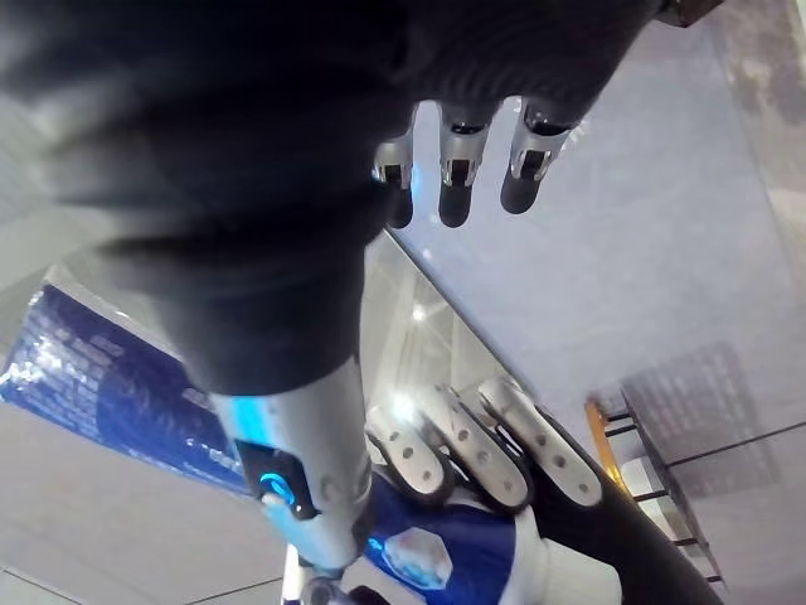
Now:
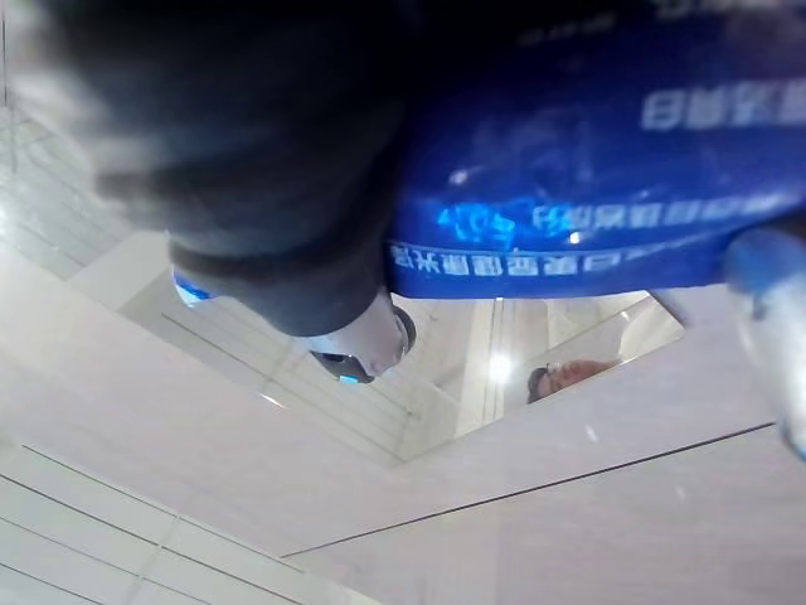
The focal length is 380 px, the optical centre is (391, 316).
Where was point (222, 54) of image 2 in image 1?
on the gripper
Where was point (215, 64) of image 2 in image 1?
on the gripper
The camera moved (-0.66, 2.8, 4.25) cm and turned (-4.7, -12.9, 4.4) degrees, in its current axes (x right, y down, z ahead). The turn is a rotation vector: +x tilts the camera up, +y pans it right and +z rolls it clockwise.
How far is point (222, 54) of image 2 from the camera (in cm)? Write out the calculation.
In image 1: it moves with the camera, so can't triangulate
Estimated depth ≈ 9.5 cm
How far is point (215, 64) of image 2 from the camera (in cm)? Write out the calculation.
In image 1: it moves with the camera, so can't triangulate
Estimated depth ≈ 9.7 cm
